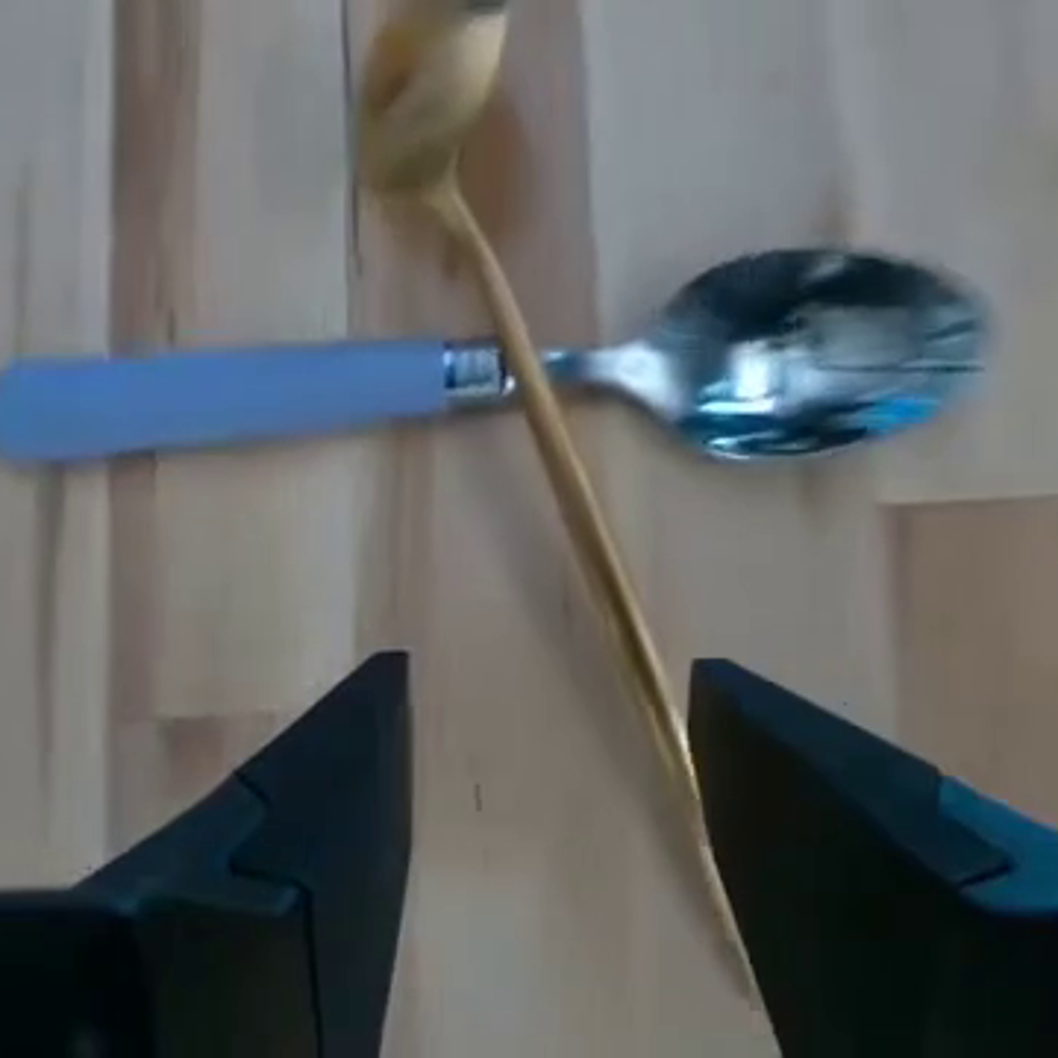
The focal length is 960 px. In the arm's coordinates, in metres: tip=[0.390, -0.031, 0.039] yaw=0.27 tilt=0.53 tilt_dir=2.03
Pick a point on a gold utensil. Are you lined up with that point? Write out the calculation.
Gold utensil: pixel (583, 509)
Spot straight below the gripper: (581, 687)
Gap right in the image ~ 0.001 m
Gap up in the image ~ 0.029 m
Image right, in the arm's axes = (cos(yaw), sin(yaw)) = (cos(0.27), sin(0.27)) = (0.964, 0.267)
Image up, in the arm's axes = (-sin(yaw), cos(yaw)) = (-0.267, 0.964)
Move = gap right * image right + gap up * image up = 0.001 * (0.964, 0.267) + 0.029 * (-0.267, 0.964) = (-0.007, 0.028) m
Goal = tip + move = (0.390, -0.031) + (-0.007, 0.028) = (0.383, -0.003) m
Length of the move = sqrt((-0.007)**2 + 0.028**2) = 0.029 m
Lined up (within 0.02 m)? 0.029 >= 0.02, so no
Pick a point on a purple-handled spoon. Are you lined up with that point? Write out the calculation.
Purple-handled spoon: pixel (468, 365)
Spot straight below the gripper: (581, 687)
Gap right in the image ~ -0.018 m
Gap up in the image ~ 0.053 m
Image right, in the arm's axes = (cos(yaw), sin(yaw)) = (cos(0.27), sin(0.27)) = (0.964, 0.267)
Image up, in the arm's axes = (-sin(yaw), cos(yaw)) = (-0.267, 0.964)
Move = gap right * image right + gap up * image up = -0.018 * (0.964, 0.267) + 0.053 * (-0.267, 0.964) = (-0.032, 0.046) m
Goal = tip + move = (0.390, -0.031) + (-0.032, 0.046) = (0.358, 0.015) m
Length of the move = sqrt((-0.032)**2 + 0.046**2) = 0.056 m
Lined up (within 0.02 m)? 0.056 >= 0.02, so no
